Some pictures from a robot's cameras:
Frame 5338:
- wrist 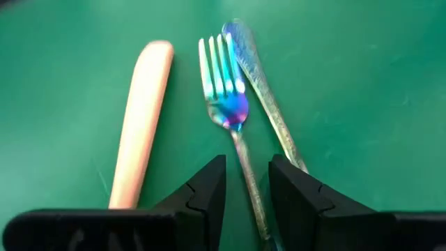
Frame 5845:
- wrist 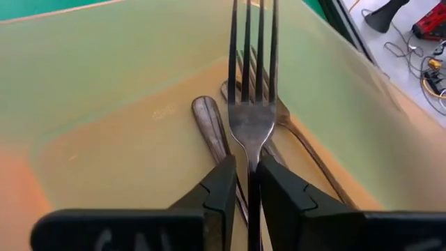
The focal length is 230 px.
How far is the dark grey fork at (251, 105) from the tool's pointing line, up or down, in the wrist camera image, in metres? 0.028 m up.
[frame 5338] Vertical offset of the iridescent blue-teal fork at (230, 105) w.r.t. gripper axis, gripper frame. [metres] 0.025 m up.
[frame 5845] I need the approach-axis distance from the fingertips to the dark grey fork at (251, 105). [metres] Roughly 0.008 m.
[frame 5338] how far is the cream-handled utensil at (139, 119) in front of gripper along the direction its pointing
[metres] Roughly 0.007 m.
